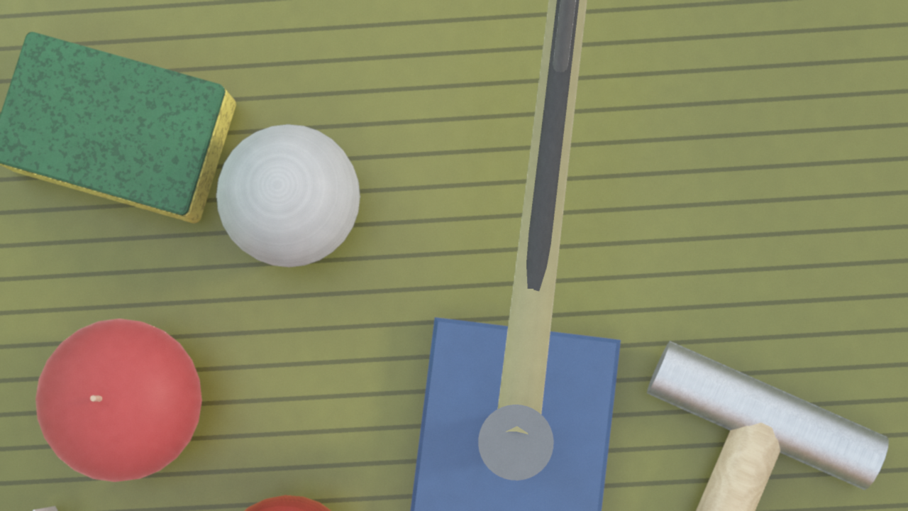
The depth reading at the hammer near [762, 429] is 70.0 cm.
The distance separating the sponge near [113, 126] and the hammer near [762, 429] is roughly 33.5 cm.
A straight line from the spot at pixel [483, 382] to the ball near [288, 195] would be 13.0 cm long.
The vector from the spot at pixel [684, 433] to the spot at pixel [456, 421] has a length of 11.0 cm.
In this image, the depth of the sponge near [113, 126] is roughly 71.8 cm.
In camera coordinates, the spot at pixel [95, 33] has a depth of 75.9 cm.
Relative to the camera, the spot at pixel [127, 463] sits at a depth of 67.8 cm.
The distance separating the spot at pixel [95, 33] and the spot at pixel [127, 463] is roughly 22.2 cm.
